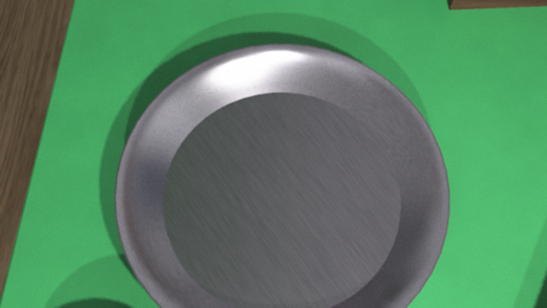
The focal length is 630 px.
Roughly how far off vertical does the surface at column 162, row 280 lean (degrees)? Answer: Approximately 53 degrees
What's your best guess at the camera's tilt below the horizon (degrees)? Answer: Approximately 66 degrees
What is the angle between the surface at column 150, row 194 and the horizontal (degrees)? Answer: Approximately 33 degrees
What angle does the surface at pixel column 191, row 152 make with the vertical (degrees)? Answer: Approximately 90 degrees
